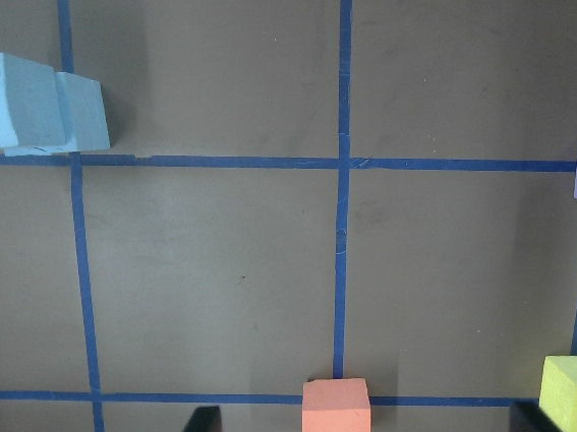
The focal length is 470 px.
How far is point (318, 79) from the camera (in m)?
0.415
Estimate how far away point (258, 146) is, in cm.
42.6
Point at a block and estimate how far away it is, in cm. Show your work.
Pixel: (336, 404)
Opposite edges: (302, 423), (369, 423)
Apparent size = 369 - 302 = 67 px
Actual size ≈ 5.8 cm
Depth = focal length × actual size / apparent size = 470 × 5.8 / 67 = 40.7 cm
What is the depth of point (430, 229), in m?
0.440
